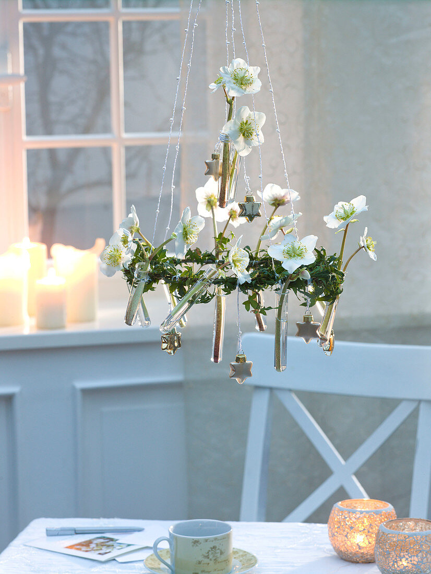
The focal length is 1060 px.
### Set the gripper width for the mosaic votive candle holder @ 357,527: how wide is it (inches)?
3.4 inches.

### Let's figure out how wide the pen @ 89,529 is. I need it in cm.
1.0 centimetres.

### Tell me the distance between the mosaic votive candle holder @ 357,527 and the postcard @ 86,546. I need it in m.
0.372 metres.

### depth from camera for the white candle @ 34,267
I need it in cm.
235.2 centimetres.

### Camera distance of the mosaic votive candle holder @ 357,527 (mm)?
1377 millimetres.

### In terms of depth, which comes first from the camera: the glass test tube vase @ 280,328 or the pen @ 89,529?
The glass test tube vase.

